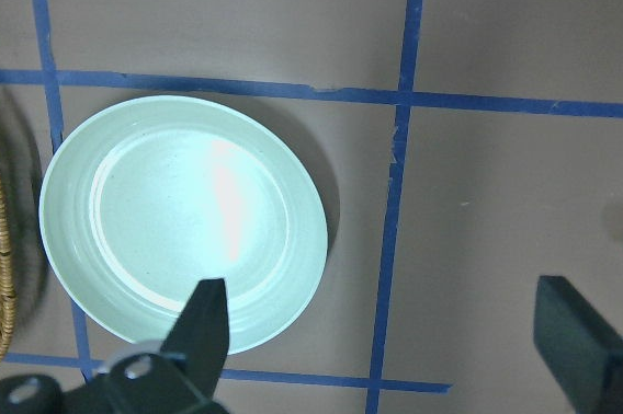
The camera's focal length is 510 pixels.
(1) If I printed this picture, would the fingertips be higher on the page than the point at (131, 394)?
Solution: Yes.
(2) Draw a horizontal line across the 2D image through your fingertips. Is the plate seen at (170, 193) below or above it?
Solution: In the 2D image, the plate seen at (170, 193) is above the fingertips.
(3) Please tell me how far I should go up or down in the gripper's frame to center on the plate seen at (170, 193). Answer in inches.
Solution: The gripper should go 0.8 inches down.
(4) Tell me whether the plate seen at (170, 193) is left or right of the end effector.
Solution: Left, that's it.
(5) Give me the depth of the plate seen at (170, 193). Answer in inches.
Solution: It's about 14.2 inches away.
